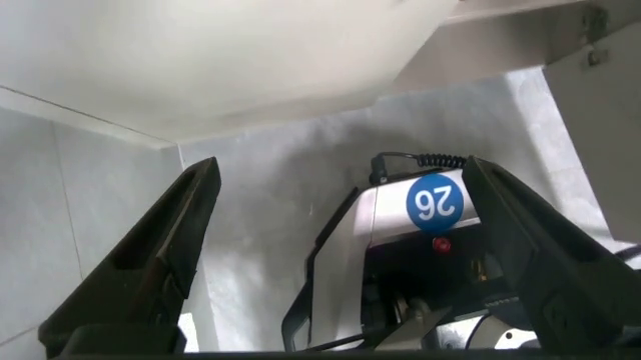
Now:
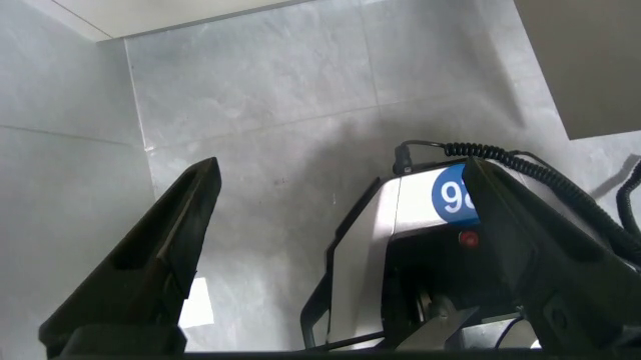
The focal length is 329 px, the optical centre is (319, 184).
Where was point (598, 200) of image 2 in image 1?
hidden
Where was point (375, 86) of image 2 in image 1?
hidden
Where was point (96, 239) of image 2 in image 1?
out of view
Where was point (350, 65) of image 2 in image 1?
hidden
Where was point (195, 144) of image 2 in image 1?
[246, 244]
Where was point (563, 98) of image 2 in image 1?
[609, 205]
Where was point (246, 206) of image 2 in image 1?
hidden
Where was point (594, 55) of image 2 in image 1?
out of view
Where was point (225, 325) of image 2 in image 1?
out of view
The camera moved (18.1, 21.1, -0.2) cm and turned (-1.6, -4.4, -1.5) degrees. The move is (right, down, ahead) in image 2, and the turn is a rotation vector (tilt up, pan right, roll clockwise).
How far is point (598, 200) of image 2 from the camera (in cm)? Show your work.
Match in image 1: hidden, so can't triangulate
Depth by eye ≈ 76.7 cm
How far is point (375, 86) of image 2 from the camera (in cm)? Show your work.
Match in image 1: hidden, so can't triangulate
Depth by eye ≈ 76.0 cm
